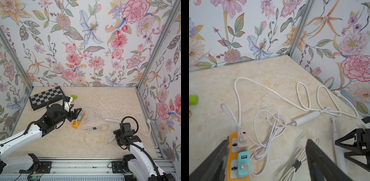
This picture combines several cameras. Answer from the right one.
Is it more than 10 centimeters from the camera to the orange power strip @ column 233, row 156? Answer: yes
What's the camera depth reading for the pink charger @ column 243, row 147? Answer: about 23.1 centimeters
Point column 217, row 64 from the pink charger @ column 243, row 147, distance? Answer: about 43.6 centimeters
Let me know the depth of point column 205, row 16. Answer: about 34.5 centimeters
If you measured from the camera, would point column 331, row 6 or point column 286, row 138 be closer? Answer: point column 286, row 138
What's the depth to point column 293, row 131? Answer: about 38.5 centimeters
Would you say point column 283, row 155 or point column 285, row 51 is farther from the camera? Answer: point column 285, row 51
